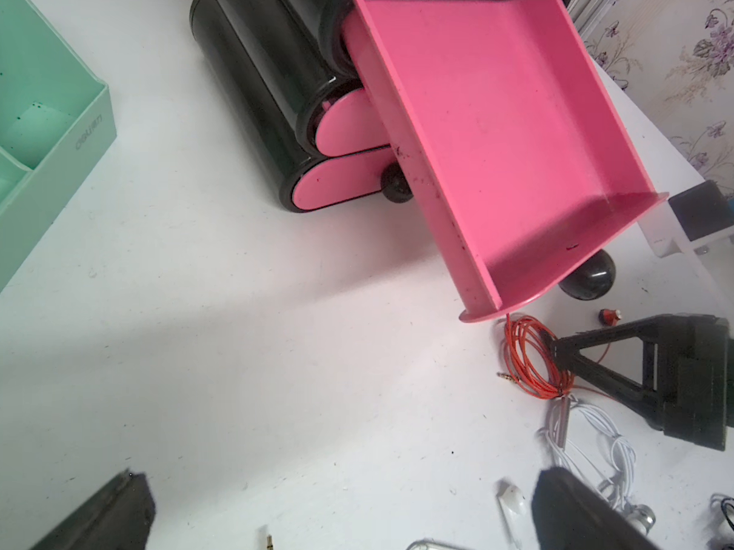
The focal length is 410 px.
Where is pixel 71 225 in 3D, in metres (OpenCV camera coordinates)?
(-0.193, -0.031, 0.254)

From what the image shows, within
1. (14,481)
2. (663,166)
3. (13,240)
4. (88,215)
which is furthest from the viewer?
(663,166)

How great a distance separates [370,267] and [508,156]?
126 millimetres

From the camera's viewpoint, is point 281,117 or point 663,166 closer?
point 281,117

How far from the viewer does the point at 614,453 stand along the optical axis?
1.051 feet

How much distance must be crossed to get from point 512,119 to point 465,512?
0.761 feet

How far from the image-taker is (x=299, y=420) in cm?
25.0

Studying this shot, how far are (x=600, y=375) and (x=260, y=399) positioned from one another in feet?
0.799

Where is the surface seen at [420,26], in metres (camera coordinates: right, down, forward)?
(0.031, -0.138, 0.239)

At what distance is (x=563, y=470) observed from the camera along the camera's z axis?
0.307 feet

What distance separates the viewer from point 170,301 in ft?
0.836

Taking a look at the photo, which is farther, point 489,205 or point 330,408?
point 330,408

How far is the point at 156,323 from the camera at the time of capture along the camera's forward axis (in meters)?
0.246

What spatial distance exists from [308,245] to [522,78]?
0.612 ft

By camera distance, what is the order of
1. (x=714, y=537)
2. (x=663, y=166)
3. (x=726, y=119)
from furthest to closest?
(x=726, y=119), (x=663, y=166), (x=714, y=537)

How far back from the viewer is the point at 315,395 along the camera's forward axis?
0.260 meters

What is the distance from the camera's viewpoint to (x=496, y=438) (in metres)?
0.292

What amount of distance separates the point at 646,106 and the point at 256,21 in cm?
72.3

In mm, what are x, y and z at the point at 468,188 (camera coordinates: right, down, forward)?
(56, -46, 229)

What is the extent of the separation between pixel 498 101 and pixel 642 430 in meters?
0.269

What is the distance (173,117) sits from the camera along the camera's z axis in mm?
325

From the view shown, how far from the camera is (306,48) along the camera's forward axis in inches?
9.19
